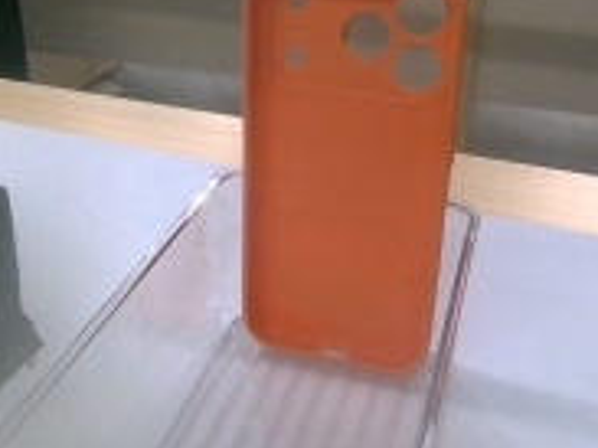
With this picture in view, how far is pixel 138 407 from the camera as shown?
0.275m

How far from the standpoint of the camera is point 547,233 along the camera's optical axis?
1.196 ft

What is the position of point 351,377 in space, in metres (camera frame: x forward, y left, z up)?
(0.284, -0.020, -0.059)

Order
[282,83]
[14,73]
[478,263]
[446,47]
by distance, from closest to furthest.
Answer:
[446,47] → [282,83] → [478,263] → [14,73]

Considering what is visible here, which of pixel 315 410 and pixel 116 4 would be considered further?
pixel 116 4

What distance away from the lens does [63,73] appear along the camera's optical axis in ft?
6.862

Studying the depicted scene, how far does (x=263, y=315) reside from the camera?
292 mm

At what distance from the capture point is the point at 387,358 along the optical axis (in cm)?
28.6

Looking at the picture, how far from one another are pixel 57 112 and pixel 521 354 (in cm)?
39.8

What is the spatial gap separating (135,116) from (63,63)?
1692mm

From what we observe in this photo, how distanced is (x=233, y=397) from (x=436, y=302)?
0.086 metres

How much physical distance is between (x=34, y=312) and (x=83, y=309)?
0.022 metres

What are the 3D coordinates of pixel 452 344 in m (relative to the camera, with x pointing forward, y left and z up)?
(0.277, -0.059, -0.046)

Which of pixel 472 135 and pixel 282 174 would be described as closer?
pixel 282 174

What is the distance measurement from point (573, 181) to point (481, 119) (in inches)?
52.92

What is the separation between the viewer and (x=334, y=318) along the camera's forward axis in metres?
0.285

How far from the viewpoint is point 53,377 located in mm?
288

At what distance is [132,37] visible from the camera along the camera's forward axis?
169.3 cm

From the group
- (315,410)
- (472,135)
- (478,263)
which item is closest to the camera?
(315,410)

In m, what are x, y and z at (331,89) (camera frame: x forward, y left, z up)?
(0.248, -0.011, 0.047)

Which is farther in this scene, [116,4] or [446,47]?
[116,4]

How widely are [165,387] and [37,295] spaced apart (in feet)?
0.294

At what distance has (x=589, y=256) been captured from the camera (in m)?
0.347
